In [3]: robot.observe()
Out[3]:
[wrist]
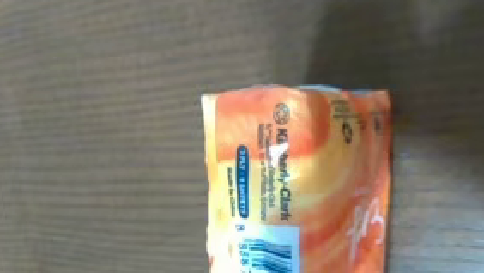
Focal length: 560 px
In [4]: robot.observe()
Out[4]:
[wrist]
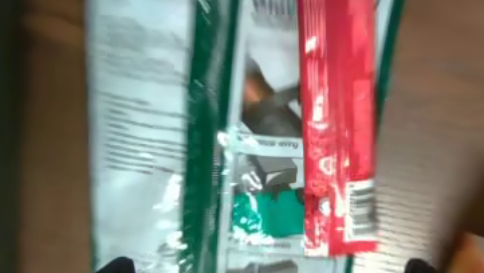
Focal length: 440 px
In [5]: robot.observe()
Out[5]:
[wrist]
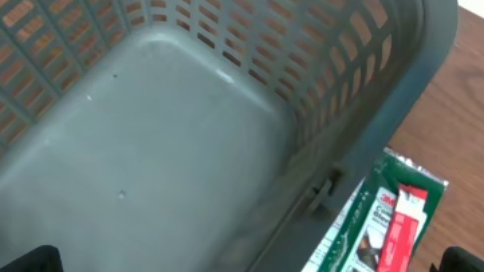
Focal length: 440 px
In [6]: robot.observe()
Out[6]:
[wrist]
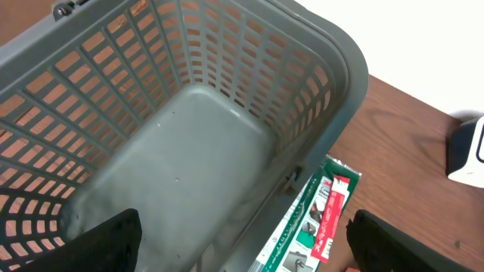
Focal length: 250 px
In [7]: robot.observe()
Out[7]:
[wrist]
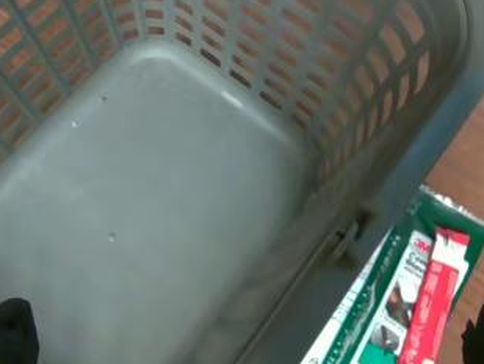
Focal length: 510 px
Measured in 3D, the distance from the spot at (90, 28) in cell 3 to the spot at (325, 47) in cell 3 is 91 millimetres.
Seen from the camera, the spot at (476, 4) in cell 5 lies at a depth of 571 millimetres.
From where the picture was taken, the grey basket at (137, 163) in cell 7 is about 469 millimetres away.
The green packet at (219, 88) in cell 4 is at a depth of 182 millimetres.
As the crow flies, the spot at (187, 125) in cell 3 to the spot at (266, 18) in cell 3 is 44 millimetres.
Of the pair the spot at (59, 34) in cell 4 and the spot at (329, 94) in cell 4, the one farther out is the spot at (59, 34) in cell 4.
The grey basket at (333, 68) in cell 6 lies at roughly 254 millimetres from the camera.
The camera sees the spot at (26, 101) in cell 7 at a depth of 419 millimetres.
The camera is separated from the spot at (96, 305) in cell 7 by 433 millimetres.
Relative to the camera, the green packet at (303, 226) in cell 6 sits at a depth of 433 millimetres.
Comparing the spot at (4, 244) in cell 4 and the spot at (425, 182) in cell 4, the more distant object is the spot at (4, 244) in cell 4.
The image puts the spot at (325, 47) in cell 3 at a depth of 154 millimetres.
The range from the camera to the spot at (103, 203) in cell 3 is 205 millimetres.
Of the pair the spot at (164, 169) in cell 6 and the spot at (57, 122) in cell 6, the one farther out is the spot at (164, 169) in cell 6.
